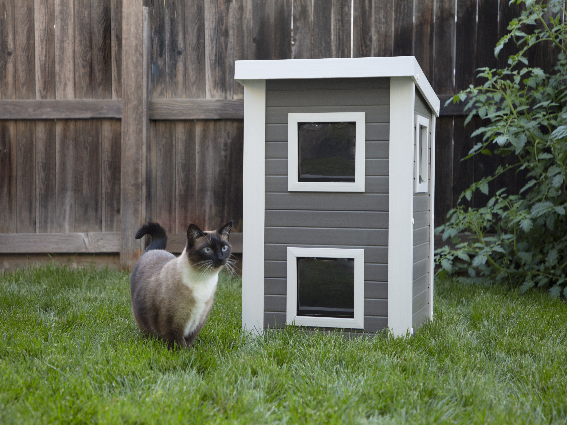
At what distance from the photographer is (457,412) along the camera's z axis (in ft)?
5.53

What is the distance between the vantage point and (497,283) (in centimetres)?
369

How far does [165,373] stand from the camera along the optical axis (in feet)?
6.44

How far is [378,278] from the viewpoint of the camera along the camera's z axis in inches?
99.5

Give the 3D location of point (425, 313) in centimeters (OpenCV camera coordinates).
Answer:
(93, 66, 301)

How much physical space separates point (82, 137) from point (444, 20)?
3.45 meters

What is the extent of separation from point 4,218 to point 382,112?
3.63 meters

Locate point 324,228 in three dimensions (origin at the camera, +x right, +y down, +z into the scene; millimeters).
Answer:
(227, 92, 2562)

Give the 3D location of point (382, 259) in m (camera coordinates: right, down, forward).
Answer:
(0.55, 0.26, 2.52)

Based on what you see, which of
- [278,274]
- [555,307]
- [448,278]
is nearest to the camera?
[278,274]

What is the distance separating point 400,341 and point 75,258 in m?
3.17

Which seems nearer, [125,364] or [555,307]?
[125,364]

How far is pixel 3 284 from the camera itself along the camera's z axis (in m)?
3.52

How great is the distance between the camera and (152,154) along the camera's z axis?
4.23 meters

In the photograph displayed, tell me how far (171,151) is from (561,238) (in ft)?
10.9

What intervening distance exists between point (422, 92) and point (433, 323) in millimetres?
1373

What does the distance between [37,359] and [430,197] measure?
8.40 ft

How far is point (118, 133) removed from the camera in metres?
4.21

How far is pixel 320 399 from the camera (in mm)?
1731

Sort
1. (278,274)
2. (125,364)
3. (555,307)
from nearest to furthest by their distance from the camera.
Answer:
(125,364) < (278,274) < (555,307)

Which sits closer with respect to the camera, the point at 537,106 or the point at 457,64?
the point at 537,106

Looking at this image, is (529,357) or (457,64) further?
(457,64)

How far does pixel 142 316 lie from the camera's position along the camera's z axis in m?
2.36
